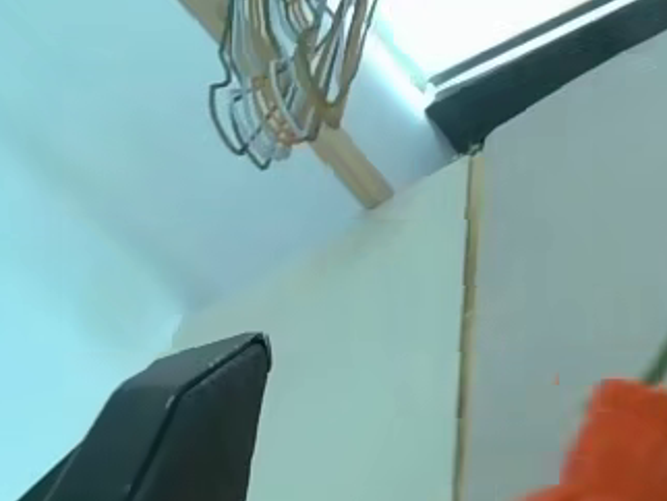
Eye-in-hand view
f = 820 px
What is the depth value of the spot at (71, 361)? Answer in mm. 830 millimetres
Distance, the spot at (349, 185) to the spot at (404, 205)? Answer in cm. 7.1 centimetres
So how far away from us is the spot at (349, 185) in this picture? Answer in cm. 85.1 centimetres
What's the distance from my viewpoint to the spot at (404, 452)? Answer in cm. 53.9 centimetres
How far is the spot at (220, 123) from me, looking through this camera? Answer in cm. 74.1 centimetres
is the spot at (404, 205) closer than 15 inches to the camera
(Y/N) N
